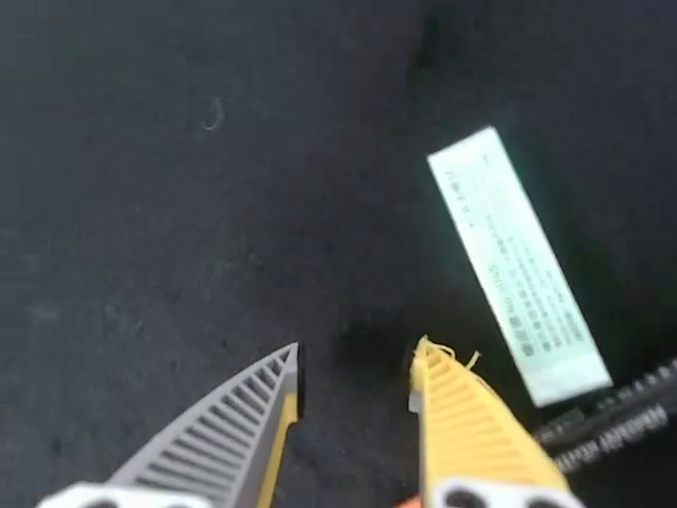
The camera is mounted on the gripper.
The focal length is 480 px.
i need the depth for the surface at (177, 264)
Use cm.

Roughly 15.9 cm.

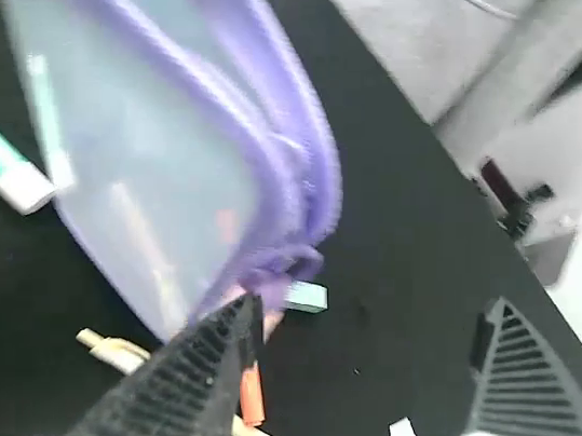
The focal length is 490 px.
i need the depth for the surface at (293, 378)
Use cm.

Roughly 32.1 cm.

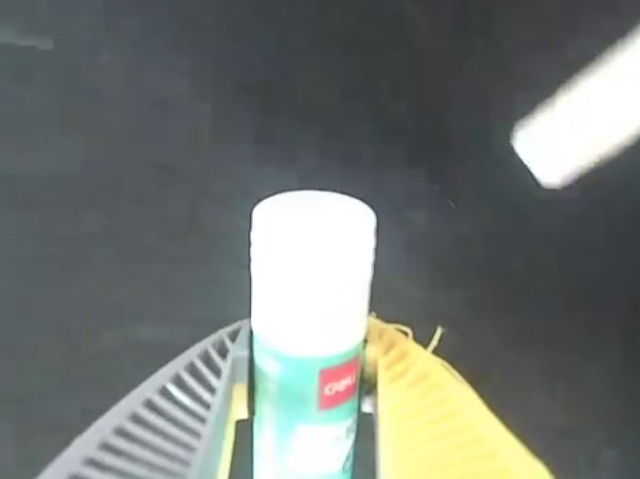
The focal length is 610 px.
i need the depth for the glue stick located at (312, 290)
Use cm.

Roughly 11.4 cm.

